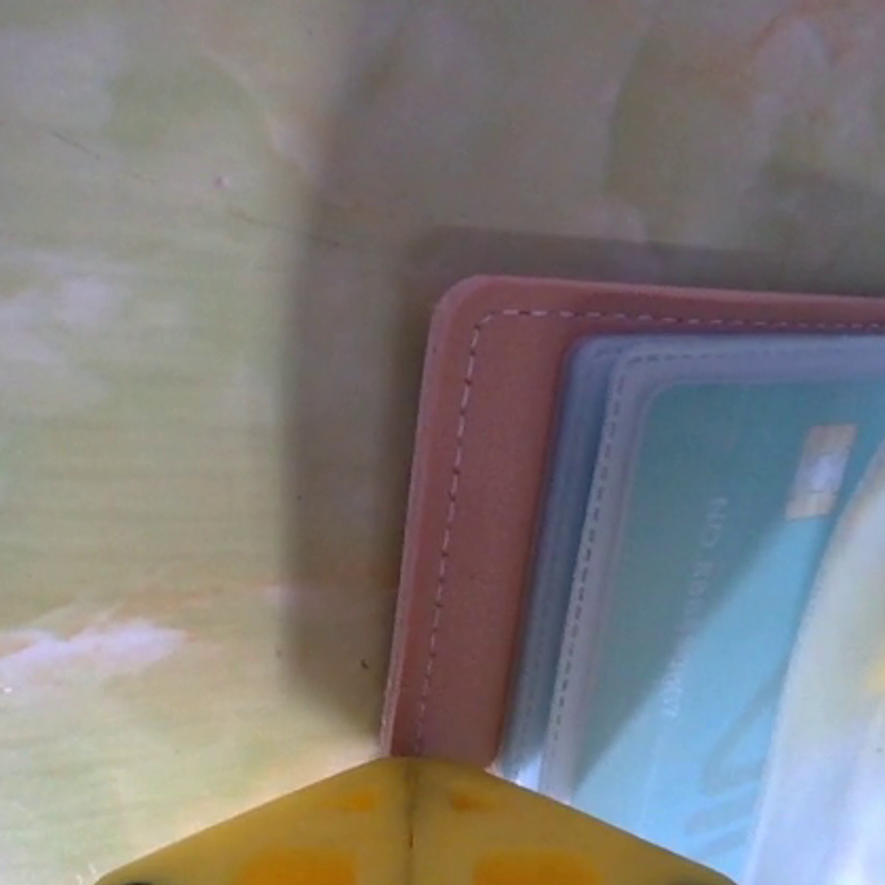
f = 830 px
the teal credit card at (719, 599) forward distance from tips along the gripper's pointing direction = 16 millimeters.
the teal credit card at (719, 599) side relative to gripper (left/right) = Right.
